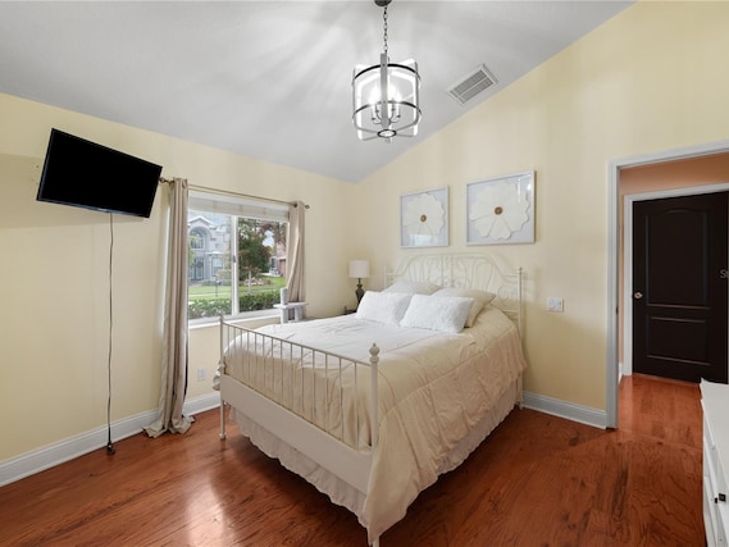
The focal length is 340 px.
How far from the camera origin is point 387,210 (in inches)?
168

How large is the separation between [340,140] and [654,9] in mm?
2671

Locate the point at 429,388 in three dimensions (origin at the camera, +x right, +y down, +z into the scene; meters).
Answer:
(0.36, 0.64, 1.89)

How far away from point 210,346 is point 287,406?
5.18 feet

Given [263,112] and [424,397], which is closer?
[424,397]

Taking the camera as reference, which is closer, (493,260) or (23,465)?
(23,465)

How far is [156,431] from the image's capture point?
2.70 m

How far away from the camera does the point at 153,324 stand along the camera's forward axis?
283cm

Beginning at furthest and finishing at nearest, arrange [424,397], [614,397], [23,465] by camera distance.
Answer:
[614,397]
[23,465]
[424,397]

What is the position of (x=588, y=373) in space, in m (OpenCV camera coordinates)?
(1.87, 0.84, 2.90)

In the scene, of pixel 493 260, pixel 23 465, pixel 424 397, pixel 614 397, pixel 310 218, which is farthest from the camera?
pixel 310 218

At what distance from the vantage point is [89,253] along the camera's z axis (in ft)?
8.05

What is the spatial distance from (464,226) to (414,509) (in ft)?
8.44

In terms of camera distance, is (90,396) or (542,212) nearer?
(90,396)

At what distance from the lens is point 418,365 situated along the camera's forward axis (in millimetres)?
1908

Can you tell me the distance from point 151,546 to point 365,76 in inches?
113

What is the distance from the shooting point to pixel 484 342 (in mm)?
2566

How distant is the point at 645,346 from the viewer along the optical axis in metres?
3.95

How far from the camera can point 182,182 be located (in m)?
2.87

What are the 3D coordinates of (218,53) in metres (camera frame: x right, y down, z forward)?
(-1.00, -1.50, 2.28)

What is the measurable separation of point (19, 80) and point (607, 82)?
4163mm

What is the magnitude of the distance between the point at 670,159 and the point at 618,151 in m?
0.33

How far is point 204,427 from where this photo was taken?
9.36 ft
